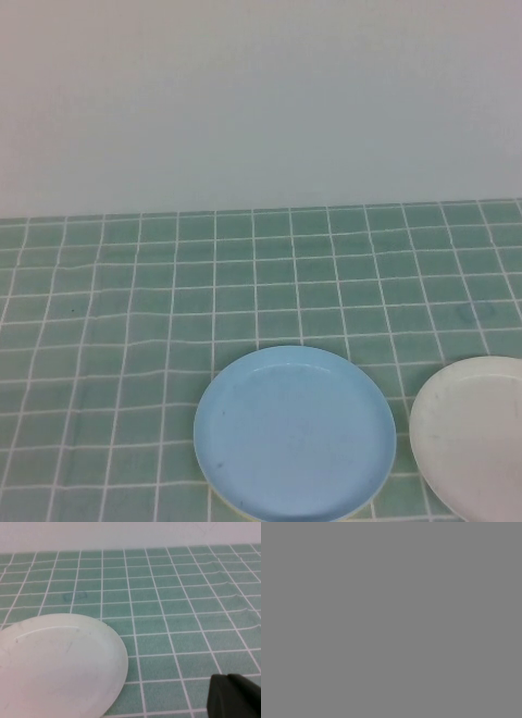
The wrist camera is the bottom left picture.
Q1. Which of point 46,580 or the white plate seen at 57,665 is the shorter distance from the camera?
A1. the white plate seen at 57,665

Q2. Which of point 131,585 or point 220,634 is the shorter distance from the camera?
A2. point 220,634

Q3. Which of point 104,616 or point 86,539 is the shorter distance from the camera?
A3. point 104,616

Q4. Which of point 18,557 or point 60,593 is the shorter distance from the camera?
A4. point 60,593

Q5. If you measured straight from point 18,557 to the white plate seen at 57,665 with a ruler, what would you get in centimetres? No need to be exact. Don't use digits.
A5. thirty centimetres

